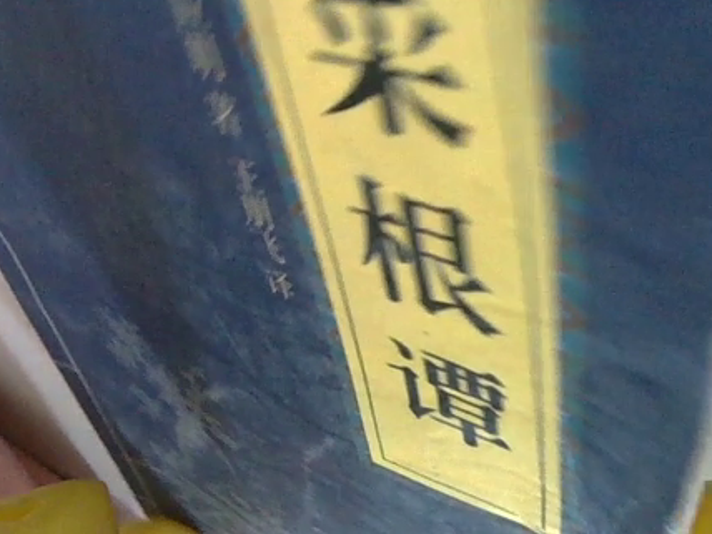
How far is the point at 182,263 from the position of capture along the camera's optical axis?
108 mm

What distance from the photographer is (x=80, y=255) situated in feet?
0.415

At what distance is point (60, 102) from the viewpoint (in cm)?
9.9

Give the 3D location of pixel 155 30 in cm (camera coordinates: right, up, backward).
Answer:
(-2.4, 2.8, -8.0)

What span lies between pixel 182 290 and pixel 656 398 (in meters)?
0.076

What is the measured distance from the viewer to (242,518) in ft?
0.528

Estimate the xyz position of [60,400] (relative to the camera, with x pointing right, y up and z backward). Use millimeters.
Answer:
(-82, -37, -183)

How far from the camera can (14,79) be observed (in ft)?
0.340

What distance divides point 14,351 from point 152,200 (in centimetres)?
10.3

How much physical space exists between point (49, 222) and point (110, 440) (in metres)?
0.078

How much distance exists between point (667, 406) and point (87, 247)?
0.101 m

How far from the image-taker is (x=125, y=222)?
110mm

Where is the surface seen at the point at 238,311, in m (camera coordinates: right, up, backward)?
(-0.019, -0.007, -0.106)

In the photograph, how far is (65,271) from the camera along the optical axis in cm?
13.4

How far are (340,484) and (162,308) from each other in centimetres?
4.7

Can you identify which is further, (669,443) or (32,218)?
(32,218)

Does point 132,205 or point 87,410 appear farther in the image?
point 87,410

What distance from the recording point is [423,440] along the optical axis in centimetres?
9.9

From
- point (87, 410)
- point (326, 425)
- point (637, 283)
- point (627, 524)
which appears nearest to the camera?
point (637, 283)

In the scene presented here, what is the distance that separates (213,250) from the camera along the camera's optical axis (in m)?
0.100

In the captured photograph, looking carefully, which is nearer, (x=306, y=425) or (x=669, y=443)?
(x=669, y=443)

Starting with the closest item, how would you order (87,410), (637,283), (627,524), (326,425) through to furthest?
(637,283), (627,524), (326,425), (87,410)

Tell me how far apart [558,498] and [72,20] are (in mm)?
94
